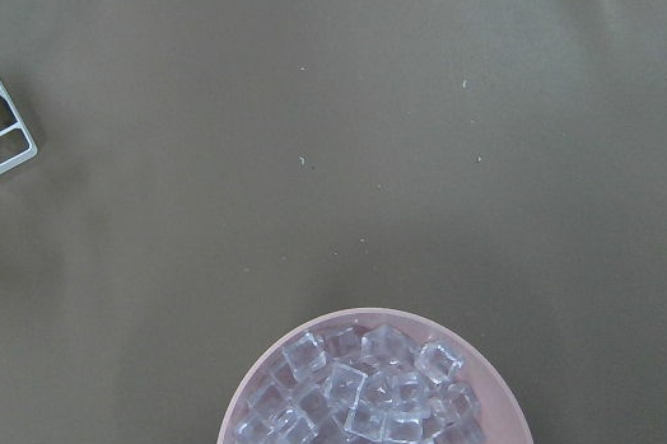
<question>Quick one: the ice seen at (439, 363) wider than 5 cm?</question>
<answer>no</answer>
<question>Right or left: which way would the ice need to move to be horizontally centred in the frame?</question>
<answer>left</answer>
